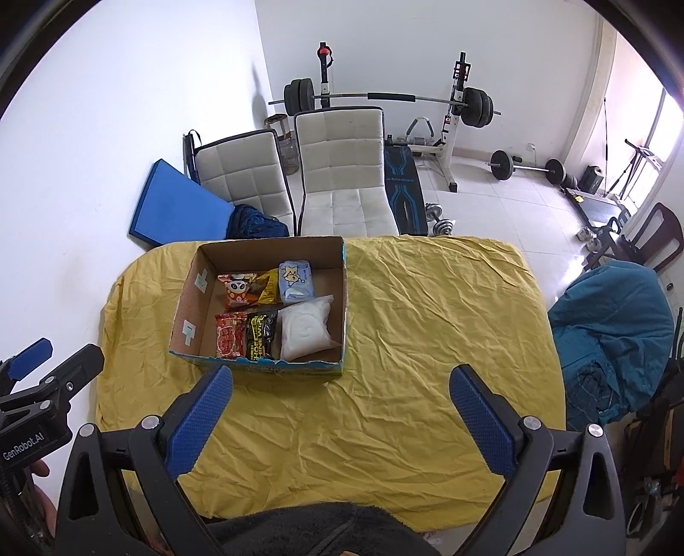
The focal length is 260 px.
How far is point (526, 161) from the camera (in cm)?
202.3
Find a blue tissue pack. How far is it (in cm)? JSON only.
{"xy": [295, 278], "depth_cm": 54.6}
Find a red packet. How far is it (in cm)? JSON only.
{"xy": [230, 336], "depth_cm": 50.5}
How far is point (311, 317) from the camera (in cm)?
49.0
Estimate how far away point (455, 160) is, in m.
2.122
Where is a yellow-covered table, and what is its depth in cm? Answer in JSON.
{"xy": [428, 342], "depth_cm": 52.1}
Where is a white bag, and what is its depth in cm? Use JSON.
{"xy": [306, 327], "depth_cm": 48.1}
